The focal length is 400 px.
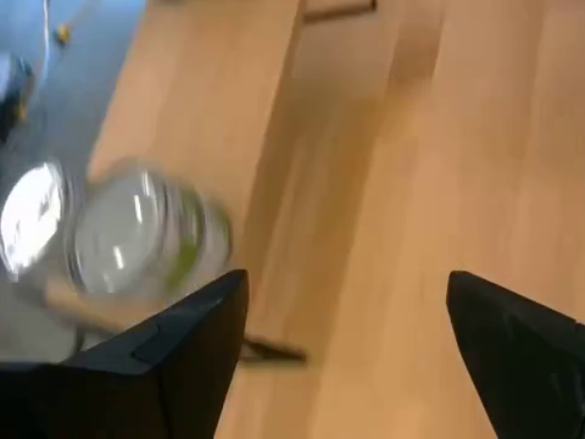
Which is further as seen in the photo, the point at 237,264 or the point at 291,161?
the point at 291,161

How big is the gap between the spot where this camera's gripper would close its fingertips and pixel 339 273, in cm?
28.4

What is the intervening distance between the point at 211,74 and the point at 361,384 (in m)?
0.302

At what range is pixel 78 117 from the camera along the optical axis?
2.130m

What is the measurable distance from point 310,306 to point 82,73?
7.810 ft

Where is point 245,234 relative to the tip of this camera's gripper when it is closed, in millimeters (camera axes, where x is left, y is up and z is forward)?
(47, 9, 175)

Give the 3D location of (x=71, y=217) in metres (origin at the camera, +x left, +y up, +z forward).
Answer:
(0.159, 0.001, 0.287)

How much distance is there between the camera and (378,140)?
41.0cm

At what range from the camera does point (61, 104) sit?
2.249 m

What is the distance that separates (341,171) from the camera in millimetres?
420

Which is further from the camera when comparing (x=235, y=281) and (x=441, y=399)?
(x=441, y=399)

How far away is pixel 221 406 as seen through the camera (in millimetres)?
87

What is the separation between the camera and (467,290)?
9.2cm

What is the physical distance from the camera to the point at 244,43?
0.333m

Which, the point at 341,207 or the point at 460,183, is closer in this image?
the point at 460,183

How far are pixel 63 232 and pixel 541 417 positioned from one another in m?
0.301

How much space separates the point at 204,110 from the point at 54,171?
0.123 meters

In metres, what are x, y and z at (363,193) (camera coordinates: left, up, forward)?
(-0.073, 0.027, 0.401)

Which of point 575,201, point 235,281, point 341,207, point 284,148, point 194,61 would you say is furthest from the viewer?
point 284,148

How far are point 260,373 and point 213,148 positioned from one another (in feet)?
0.752

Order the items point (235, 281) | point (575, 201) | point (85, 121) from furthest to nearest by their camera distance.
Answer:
point (85, 121)
point (575, 201)
point (235, 281)

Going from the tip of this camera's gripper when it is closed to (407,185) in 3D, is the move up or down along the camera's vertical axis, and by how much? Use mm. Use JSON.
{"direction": "up", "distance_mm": 53}

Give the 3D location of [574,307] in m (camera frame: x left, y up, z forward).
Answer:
(-0.216, -0.068, 0.292)

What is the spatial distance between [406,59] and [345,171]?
13.9 centimetres

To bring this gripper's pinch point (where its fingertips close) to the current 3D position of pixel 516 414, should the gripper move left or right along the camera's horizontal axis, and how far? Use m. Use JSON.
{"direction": "right", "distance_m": 0.029}

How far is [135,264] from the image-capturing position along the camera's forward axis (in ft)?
0.837

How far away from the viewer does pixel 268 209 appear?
45.0cm
